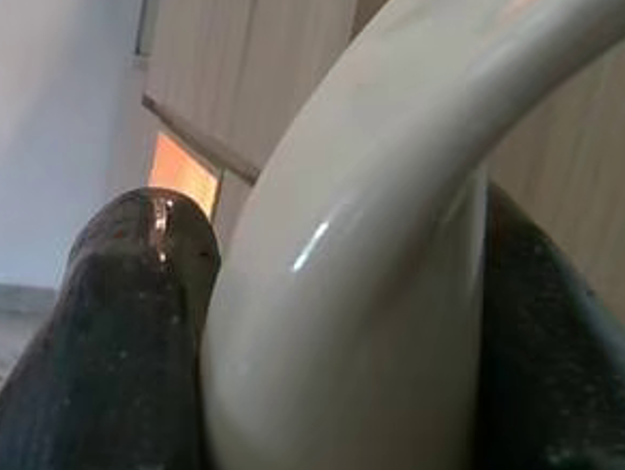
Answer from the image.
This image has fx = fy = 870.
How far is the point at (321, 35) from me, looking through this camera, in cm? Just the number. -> 79.5
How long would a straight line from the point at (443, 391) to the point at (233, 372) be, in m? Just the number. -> 0.015
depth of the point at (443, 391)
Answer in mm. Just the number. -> 62
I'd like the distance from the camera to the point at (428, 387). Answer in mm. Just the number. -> 61
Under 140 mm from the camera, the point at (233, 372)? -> Yes.
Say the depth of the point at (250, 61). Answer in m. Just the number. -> 1.060
